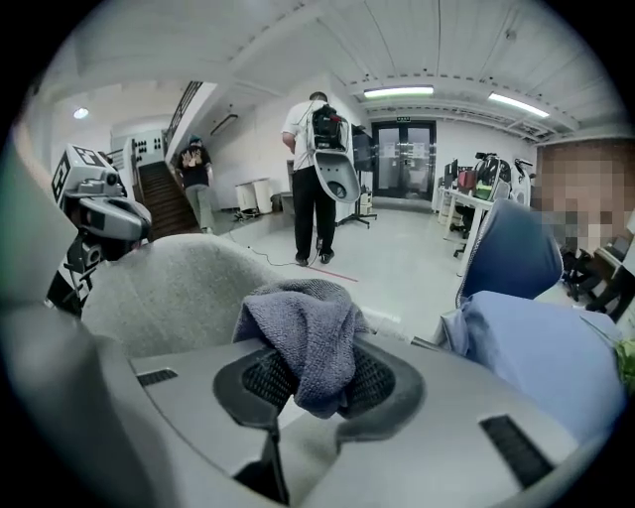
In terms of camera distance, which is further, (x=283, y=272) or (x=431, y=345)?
(x=283, y=272)

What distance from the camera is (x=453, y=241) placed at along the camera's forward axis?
1.965 meters

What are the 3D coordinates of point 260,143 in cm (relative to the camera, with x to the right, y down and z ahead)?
(-139.5, -259.2, 282.9)

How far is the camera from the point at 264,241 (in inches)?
95.29

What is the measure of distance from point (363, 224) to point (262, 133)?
3.033 meters

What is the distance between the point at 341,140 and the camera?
1.074m

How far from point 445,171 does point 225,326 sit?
4.605 meters

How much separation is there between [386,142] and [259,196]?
394.5 cm

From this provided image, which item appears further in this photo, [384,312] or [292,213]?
[292,213]

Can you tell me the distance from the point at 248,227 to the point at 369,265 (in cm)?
197.3

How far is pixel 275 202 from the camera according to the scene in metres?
3.167

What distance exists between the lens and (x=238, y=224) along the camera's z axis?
2.448 metres

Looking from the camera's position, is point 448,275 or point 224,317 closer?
point 224,317

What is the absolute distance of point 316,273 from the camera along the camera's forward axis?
1530mm

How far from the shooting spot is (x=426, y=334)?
2.594ft

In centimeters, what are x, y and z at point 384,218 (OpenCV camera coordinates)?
(142.5, -86.1, 321.8)

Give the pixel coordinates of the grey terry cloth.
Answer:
(304,332)

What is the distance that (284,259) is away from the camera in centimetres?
184.5
